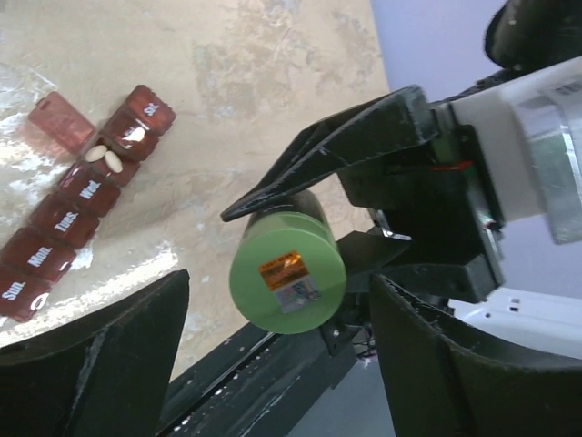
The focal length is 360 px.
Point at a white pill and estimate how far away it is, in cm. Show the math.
Location: (112, 159)
Edge pixels: (105, 154), (122, 170)
Size in pixels = sqrt((122 - 105)^2 + (170 - 154)^2) = 23 px
Physical size: about 1.8 cm
Distance from the camera = focal length * physical size / size in pixels = 360 * 1.8 / 23 = 28.2 cm
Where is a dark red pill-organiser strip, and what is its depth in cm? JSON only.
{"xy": [39, 254], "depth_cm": 24.2}
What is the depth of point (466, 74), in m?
0.595
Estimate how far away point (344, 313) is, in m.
0.500
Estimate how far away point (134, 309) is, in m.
0.098
